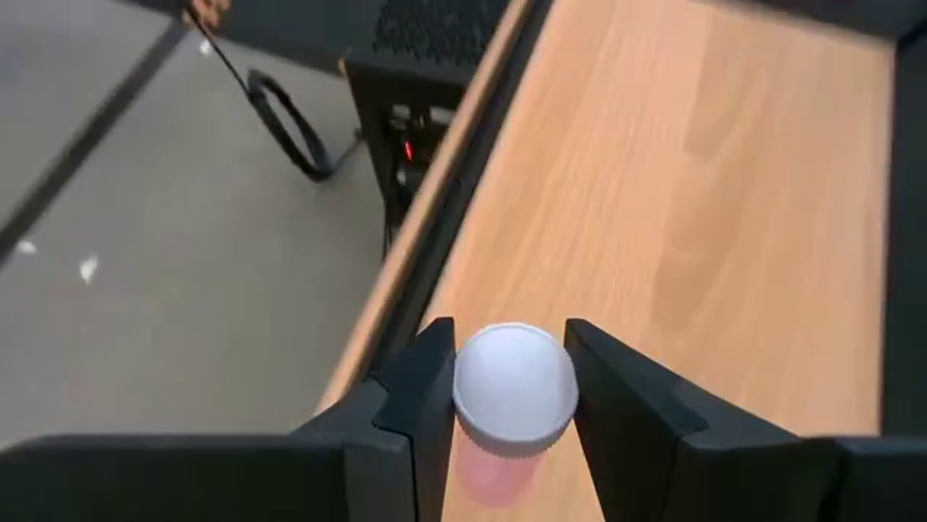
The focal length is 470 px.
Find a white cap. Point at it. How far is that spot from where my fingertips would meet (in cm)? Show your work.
Where the fingertips would meet: at (510, 347), depth ≈ 11.0 cm
White cap: at (516, 392), depth ≈ 8.4 cm
Ahead = object depth − fingertip depth = 8.4 − 11.0 = -2.6 cm
Right of the fingertips ≈ -0.1 cm
Down from the fingertips ≈ 0.4 cm
Total distance = √(ahead² + right² + down²) = √((-2.6)² + (-0.1)² + 0.4²) = 2.6 cm
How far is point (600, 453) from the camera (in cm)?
8.4
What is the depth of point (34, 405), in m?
1.028
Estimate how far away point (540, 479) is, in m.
0.180
